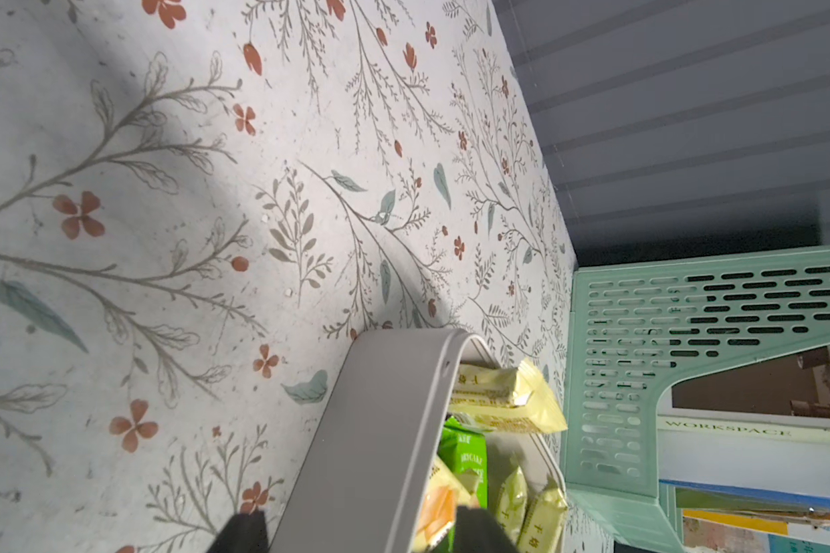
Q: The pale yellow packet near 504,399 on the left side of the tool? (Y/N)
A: N
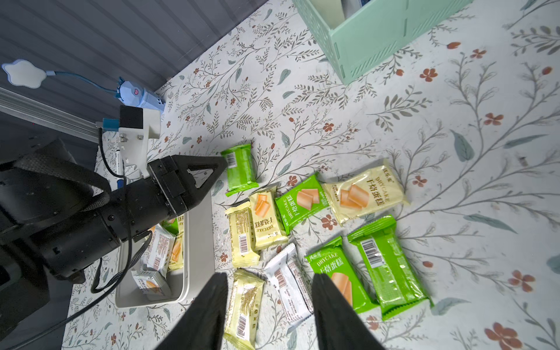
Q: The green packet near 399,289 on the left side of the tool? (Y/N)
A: N
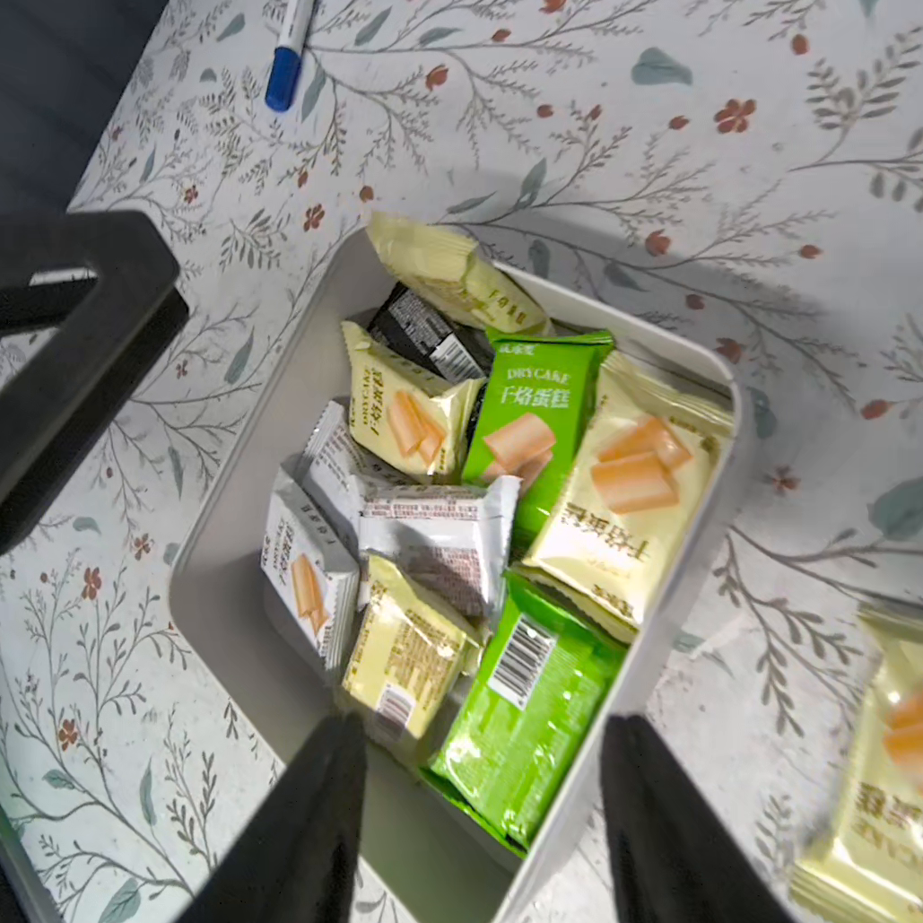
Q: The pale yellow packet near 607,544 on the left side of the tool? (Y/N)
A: N
